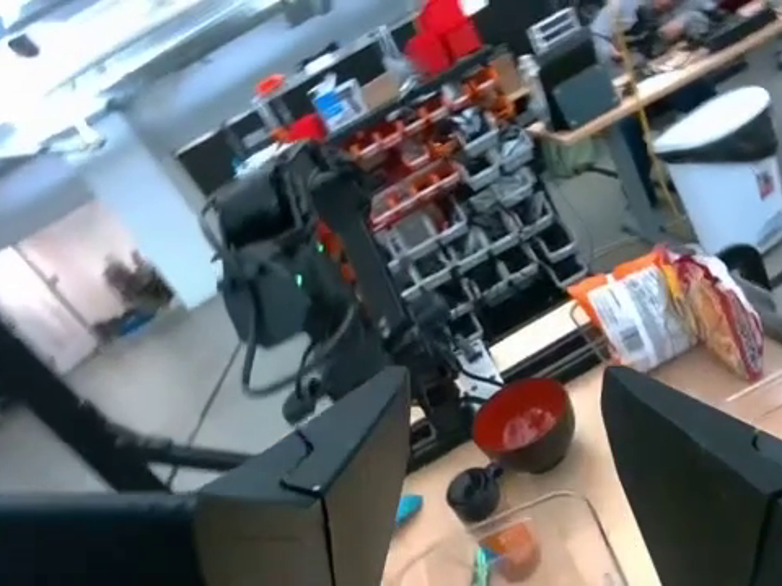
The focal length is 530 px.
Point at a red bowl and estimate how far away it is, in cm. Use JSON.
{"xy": [525, 417], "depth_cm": 60.1}
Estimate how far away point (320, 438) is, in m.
0.07
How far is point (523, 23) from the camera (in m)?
4.41
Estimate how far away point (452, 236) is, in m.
2.22
